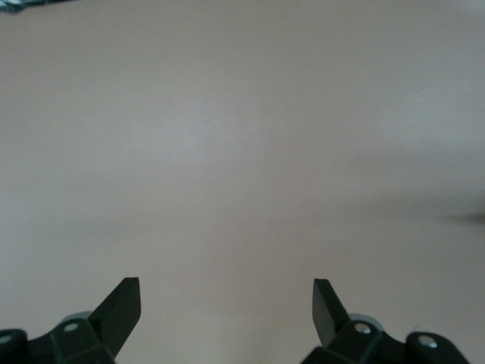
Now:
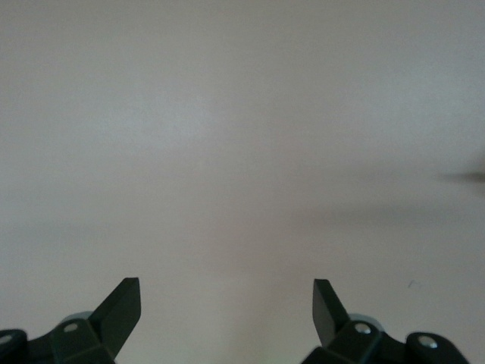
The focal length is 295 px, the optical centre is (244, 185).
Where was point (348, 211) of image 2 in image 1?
[345, 253]
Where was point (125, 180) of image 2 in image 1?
[127, 219]
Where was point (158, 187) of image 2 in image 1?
[156, 226]
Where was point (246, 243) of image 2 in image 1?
[242, 282]
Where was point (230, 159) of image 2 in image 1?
[224, 200]
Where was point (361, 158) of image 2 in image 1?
[357, 199]
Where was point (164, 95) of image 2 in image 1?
[160, 138]
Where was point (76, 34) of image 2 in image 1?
[80, 84]
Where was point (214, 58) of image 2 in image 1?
[207, 102]
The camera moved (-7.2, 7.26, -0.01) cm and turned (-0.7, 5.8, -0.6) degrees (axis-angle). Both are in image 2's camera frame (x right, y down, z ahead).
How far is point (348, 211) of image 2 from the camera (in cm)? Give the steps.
Same point in image 1: (345, 253)
Lens distortion: small
With the camera's turn undone = (345, 253) rotated by (0.7, -5.8, 0.6) degrees = (312, 248)
Parallax in y = 248 - 211 = 37 px
Pixels from centre = 248 - 185 = 63 px
Depth = (focal length * move down - pixels from centre * move ahead) / parallax = (295 * 7.26 - 63 * (-0.01)) / 37 = (2141.7 - (-0.63)) / 37 = 2142.33 / 37 = 57.9 cm
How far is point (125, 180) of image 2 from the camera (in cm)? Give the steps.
Same point in image 1: (127, 219)
Lens distortion: small
With the camera's turn undone = (127, 219) rotated by (0.7, -5.8, 0.6) degrees = (91, 215)
Parallax in y = 215 - 180 = 35 px
Pixels from centre = 215 - 185 = 30 px
Depth = (focal length * move down - pixels from centre * move ahead) / parallax = (295 * 7.26 - 30 * (-0.01)) / 35 = (2141.7 - (-0.3)) / 35 = 2142 / 35 = 61.2 cm
